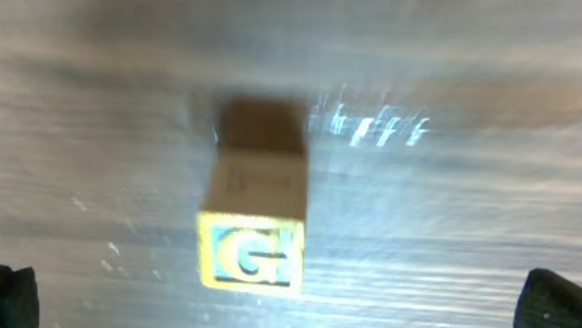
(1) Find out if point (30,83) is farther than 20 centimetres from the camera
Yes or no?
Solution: No.
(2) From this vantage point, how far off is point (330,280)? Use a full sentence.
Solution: In this image, the depth of point (330,280) is roughly 18.6 centimetres.
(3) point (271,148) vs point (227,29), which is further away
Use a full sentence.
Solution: Out of point (271,148) and point (227,29), the one further from the camera is point (271,148).
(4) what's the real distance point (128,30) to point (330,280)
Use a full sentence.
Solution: The 3D distance between point (128,30) and point (330,280) comes to 11.3 centimetres.
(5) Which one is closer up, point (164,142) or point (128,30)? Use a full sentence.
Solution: Of point (164,142) and point (128,30), the one in front from the camera's view is point (128,30).
